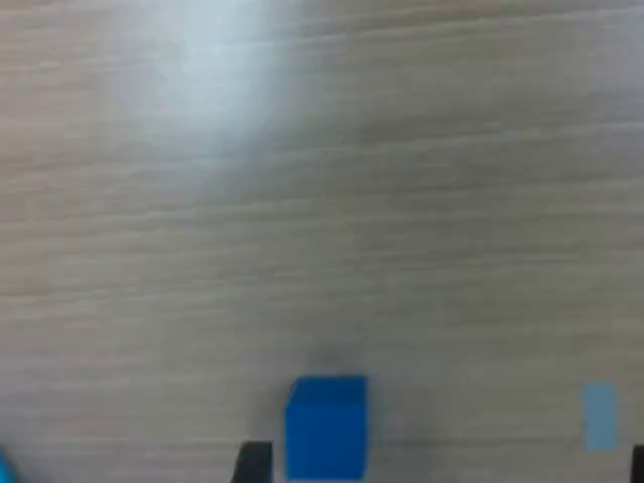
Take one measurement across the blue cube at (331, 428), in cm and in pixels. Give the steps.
Actual size ≈ 2.6 cm
Opposite edges: (286, 428), (367, 428)
Apparent size = 367 - 286 = 81 px
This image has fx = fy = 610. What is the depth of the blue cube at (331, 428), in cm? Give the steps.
Depth = focal length * actual size / apparent size = 610 * 2.6 / 81 = 19.6 cm
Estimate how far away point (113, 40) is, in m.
0.217
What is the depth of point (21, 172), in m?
0.226
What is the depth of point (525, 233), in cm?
21.1
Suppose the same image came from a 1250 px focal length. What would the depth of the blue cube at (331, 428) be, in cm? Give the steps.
Depth = focal length * actual size / apparent size = 1250 * 2.6 / 81 = 40.1 cm
